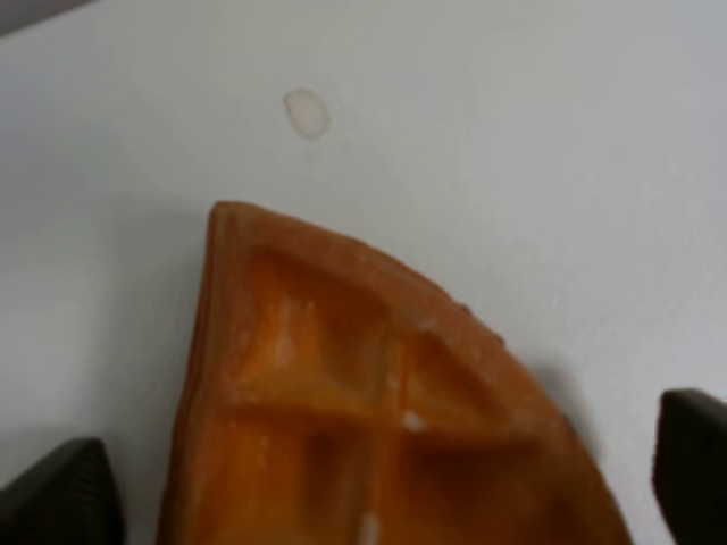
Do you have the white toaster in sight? nope
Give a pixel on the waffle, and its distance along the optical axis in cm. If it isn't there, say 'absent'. (353, 385), 10.8 centimeters
